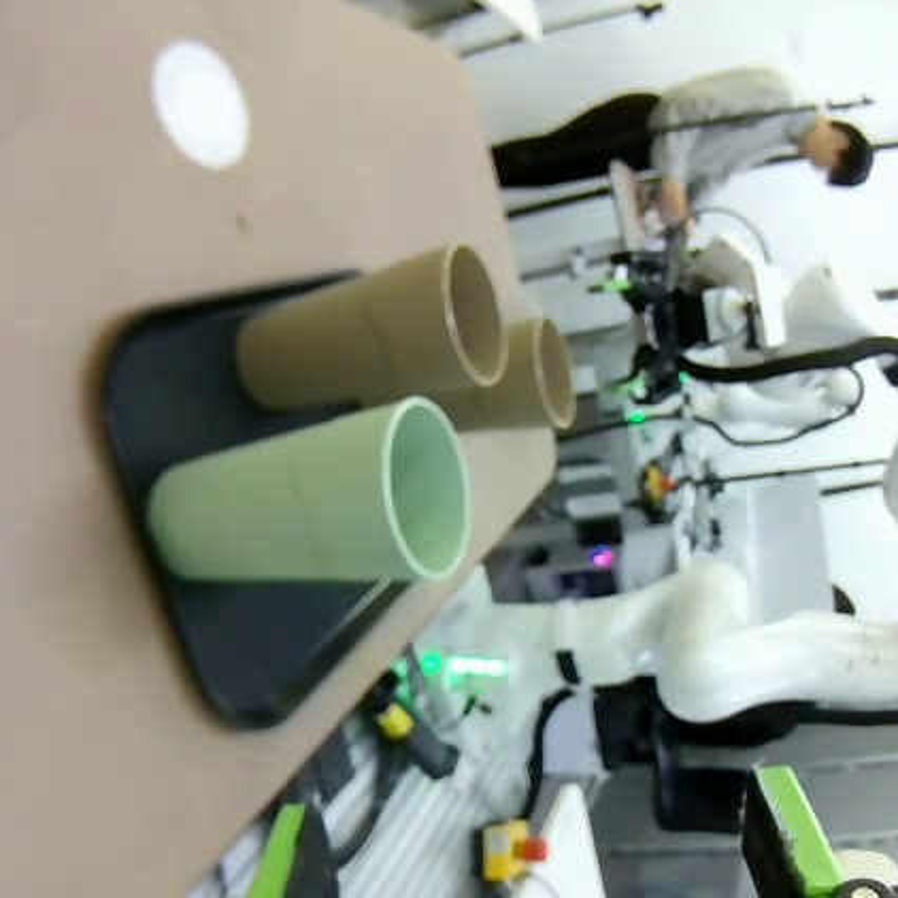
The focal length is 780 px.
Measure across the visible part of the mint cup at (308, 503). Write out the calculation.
True size ≈ 7.2 cm
Opposite edges: (308, 428), (308, 579)
Apparent size = 579 - 428 = 151 px
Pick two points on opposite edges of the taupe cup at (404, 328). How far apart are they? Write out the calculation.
True size ≈ 16.6 cm
Opposite edges: (239, 361), (496, 310)
Apparent size = √((496 - 239)² + (361 - 310)²) = 262 px
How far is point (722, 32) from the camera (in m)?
2.818
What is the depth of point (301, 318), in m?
0.451
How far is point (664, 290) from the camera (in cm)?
73.1
